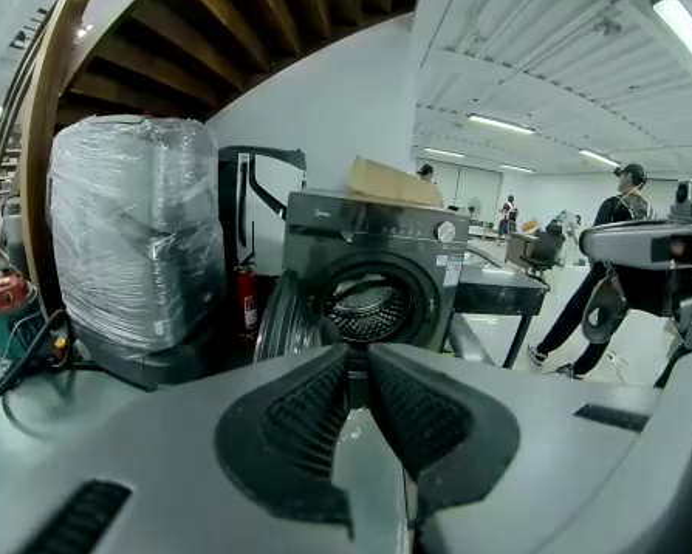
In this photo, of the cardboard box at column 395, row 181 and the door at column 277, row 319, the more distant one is the cardboard box.
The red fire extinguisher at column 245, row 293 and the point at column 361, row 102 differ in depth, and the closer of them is the red fire extinguisher at column 245, row 293.
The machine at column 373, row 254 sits sixty-nine centimetres from the camera.
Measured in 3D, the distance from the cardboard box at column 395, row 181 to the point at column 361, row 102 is eighty-five centimetres.
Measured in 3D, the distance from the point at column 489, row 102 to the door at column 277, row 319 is four hundred twenty-three centimetres.
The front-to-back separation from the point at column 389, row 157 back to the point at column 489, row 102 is ninety-three centimetres.
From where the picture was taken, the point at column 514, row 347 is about one hundred six centimetres away.
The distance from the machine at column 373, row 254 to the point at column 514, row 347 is ninety-eight centimetres.
